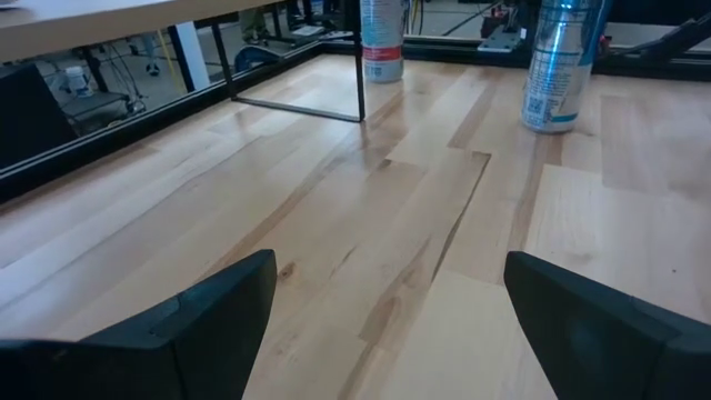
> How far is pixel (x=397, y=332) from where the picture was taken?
Approx. 18.5 cm.
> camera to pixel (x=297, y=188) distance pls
Approx. 30.3 cm.
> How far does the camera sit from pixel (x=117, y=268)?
Approx. 23.7 cm.
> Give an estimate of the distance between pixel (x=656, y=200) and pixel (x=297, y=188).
Approx. 27.2 cm.
